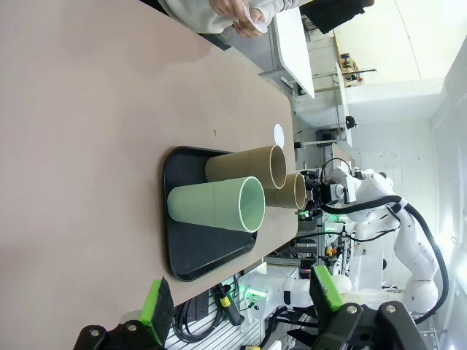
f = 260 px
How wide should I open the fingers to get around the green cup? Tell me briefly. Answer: Something like 2.9 inches.
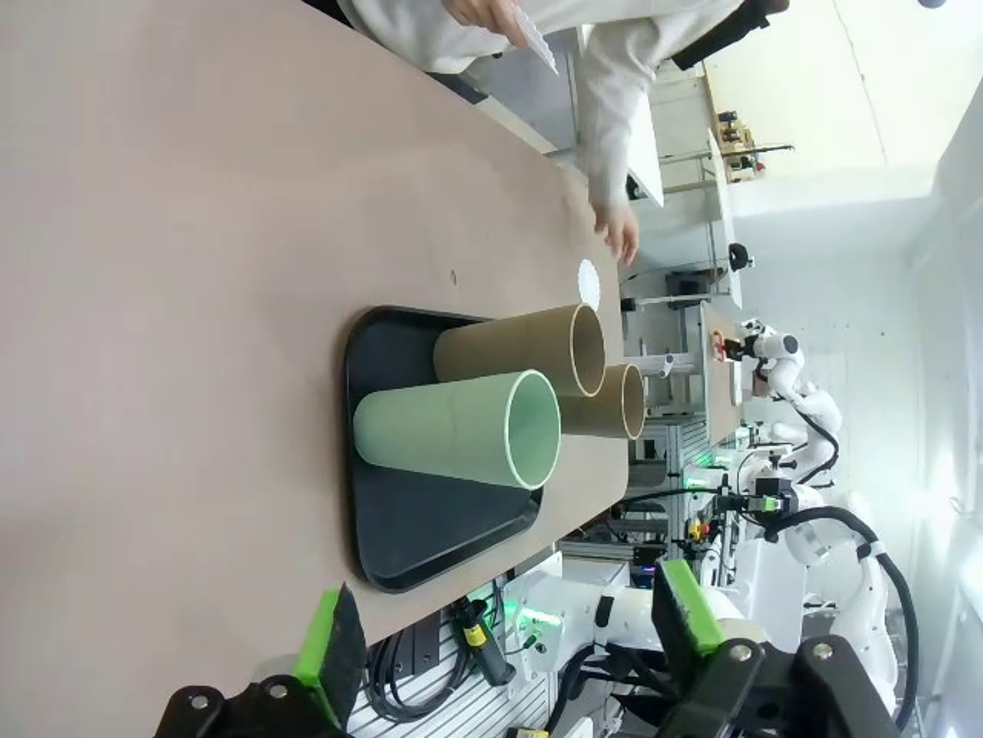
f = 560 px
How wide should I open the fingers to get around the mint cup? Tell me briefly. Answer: Something like 2.9 inches.
